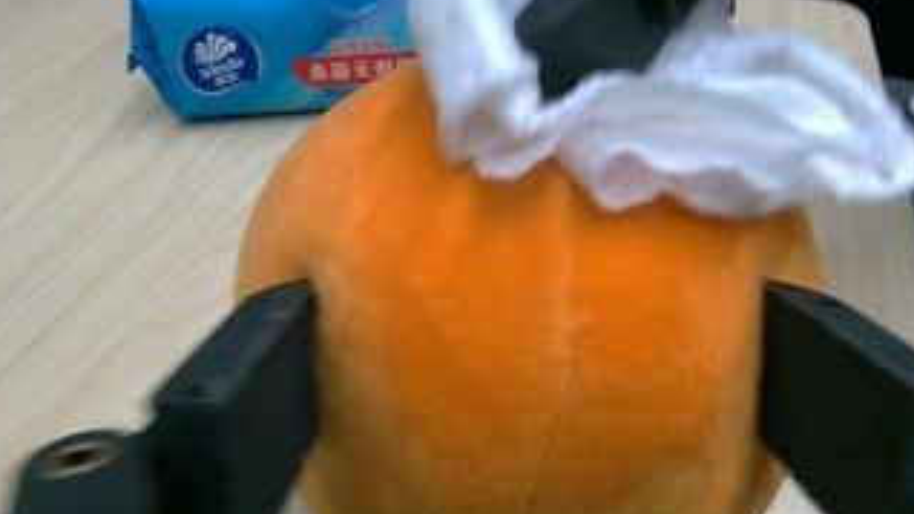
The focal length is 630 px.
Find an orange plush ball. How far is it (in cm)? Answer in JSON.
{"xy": [541, 475], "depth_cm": 7.4}
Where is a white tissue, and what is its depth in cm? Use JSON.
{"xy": [751, 130], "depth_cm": 8.9}
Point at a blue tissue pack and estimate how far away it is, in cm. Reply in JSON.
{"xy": [271, 10], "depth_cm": 26.2}
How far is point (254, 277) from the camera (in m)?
0.095
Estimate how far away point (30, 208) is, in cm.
25.9
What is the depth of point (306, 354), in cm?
8.2
